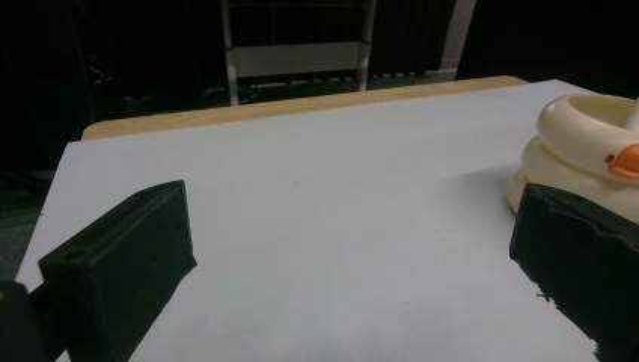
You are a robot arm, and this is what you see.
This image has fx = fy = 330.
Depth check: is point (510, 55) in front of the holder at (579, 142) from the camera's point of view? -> no
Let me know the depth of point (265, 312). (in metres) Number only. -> 0.202
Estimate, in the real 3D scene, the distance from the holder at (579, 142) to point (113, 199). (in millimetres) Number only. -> 364
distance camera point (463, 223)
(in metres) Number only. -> 0.277
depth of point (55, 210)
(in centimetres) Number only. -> 26.9
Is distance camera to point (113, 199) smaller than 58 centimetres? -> yes
